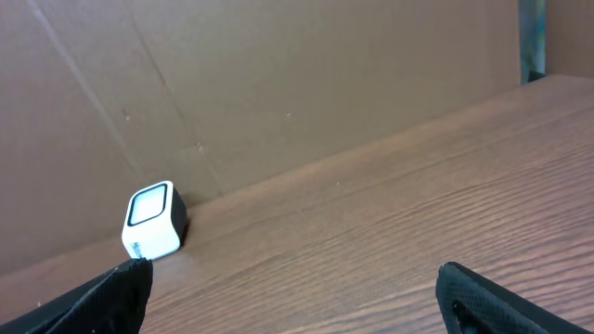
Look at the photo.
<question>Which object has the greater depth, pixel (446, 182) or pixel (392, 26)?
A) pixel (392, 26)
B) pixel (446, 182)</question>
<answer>A) pixel (392, 26)</answer>
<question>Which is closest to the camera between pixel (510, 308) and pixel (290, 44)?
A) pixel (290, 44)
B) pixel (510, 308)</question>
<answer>B) pixel (510, 308)</answer>
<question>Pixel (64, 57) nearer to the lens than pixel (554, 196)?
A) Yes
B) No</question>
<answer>B) No</answer>
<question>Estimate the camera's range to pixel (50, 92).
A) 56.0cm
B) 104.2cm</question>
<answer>A) 56.0cm</answer>
